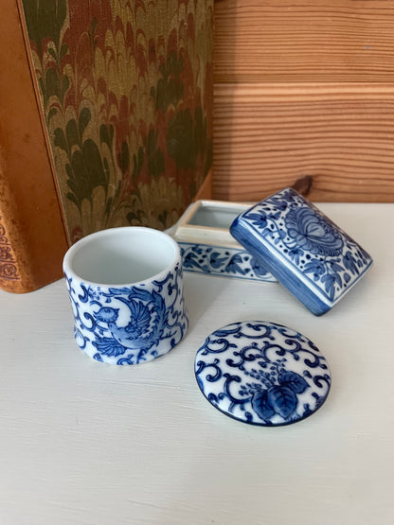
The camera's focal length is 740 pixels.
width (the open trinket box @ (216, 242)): 6 cm
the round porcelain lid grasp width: 6 cm
